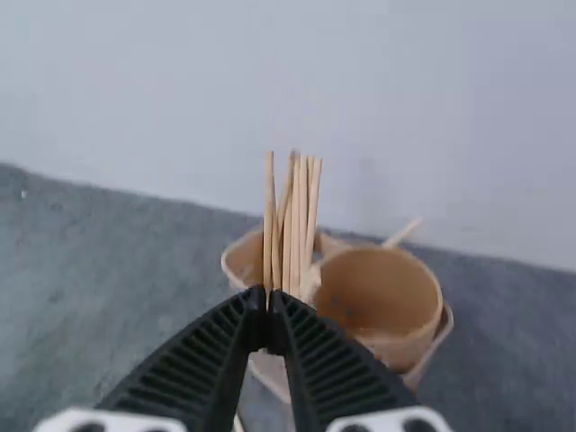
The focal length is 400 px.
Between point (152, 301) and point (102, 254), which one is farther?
point (102, 254)

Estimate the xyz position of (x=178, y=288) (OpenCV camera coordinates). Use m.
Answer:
(-0.139, 0.084, 0.478)

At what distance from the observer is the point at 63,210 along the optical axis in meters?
0.585

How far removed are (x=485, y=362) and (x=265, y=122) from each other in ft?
1.125

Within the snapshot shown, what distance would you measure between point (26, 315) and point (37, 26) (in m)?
0.330

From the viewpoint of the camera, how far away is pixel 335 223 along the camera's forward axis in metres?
0.549

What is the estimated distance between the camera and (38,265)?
20.15 inches

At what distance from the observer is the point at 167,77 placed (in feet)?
1.542

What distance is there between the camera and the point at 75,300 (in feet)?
1.551

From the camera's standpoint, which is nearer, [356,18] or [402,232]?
[356,18]

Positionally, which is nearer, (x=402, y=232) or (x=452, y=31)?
(x=452, y=31)

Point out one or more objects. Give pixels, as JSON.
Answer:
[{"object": "basket", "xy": [243, 265]}, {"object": "brown paper cup", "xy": [382, 297]}]

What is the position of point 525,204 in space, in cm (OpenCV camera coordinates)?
(25.0, -1.3, 44.6)

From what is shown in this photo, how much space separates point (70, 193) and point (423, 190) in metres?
0.506

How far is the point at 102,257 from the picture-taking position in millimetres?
521

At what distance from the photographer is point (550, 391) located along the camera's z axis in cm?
36.9

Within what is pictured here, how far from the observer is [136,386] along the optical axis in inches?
3.22

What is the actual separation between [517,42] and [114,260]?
49.7 cm
